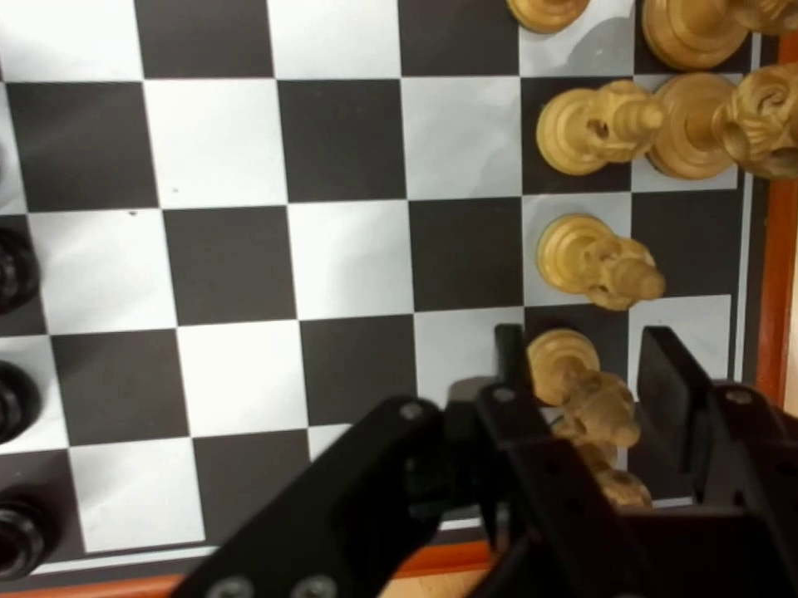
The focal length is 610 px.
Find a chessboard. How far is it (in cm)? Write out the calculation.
Location: (283, 193)
Endpoints: (38, 296), (761, 296)
Size in pixels = 761 - 38 = 723 px
True size ≈ 25.5 cm
Depth = focal length * true size / size in pixels = 610 * 25.5 / 723 = 21.5 cm
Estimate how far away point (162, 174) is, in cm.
19.8
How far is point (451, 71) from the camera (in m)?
0.203
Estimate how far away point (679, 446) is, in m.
0.144
